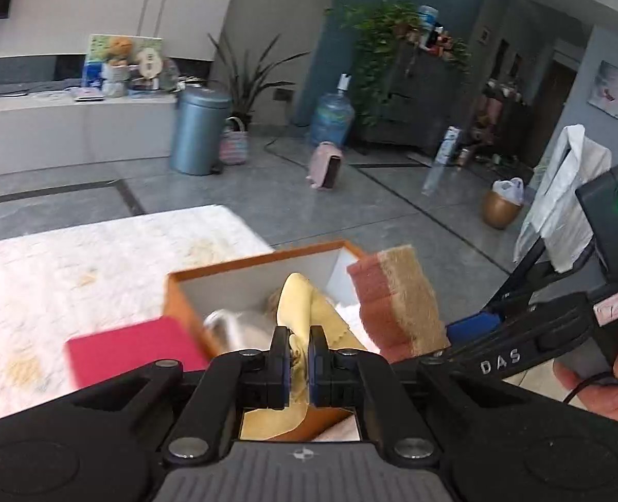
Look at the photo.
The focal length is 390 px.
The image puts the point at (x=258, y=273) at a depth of 49.1 cm.
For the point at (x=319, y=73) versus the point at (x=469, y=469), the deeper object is the point at (x=319, y=73).
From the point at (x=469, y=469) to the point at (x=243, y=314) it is 48.3 cm.
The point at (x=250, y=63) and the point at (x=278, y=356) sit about 231.0 cm from each other.
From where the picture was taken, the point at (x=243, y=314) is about 51.7 cm away.
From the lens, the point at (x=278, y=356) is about 10.9 cm away.
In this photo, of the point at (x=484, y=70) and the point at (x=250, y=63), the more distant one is the point at (x=484, y=70).
